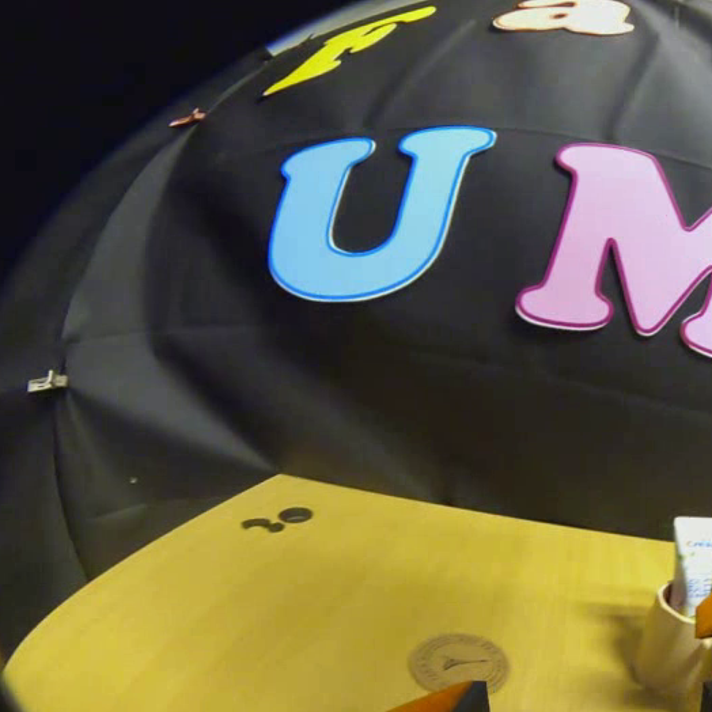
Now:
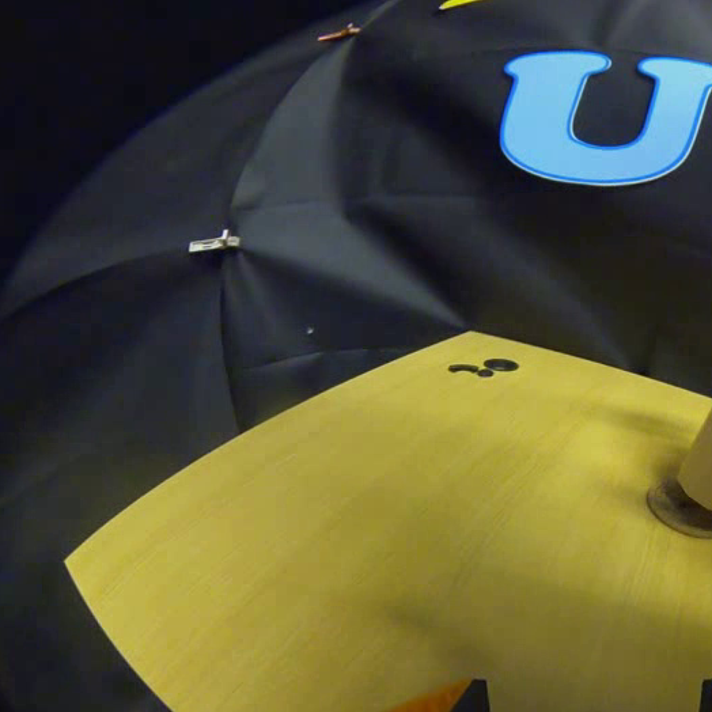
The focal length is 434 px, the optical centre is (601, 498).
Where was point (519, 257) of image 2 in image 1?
[299, 389]
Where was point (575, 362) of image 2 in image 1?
[376, 501]
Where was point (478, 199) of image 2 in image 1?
[258, 326]
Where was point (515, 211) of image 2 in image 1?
[290, 337]
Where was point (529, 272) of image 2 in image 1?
[310, 404]
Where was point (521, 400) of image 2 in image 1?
[296, 551]
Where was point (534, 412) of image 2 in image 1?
[306, 565]
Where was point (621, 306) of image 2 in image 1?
[400, 430]
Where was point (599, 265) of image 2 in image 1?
[371, 389]
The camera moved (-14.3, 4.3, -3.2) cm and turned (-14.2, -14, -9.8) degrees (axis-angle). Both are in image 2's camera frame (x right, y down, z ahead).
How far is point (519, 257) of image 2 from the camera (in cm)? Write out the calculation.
In image 1: (299, 389)
Lens distortion: too large to triangulate
Depth ≈ 56.6 cm
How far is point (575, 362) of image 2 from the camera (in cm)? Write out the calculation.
In image 1: (376, 501)
Lens distortion: too large to triangulate
Depth ≈ 68.3 cm
